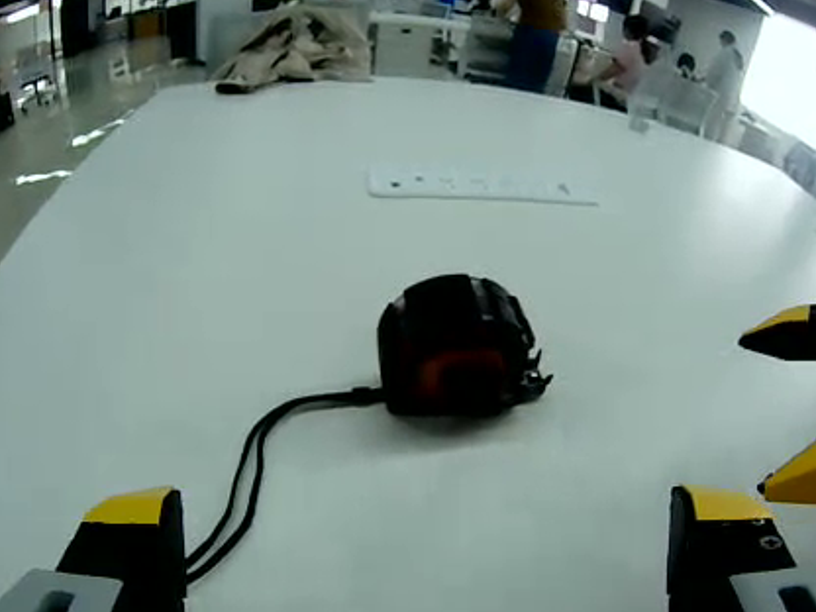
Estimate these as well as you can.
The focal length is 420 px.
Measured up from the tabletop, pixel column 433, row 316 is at 3.1 in.
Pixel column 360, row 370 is 0.0 in above the tabletop.
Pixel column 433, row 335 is 2.9 in above the tabletop.
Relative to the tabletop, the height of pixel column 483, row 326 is 3.2 in.
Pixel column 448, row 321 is 3.2 in above the tabletop.
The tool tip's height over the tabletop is 4.2 in.
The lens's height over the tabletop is 8.9 in.
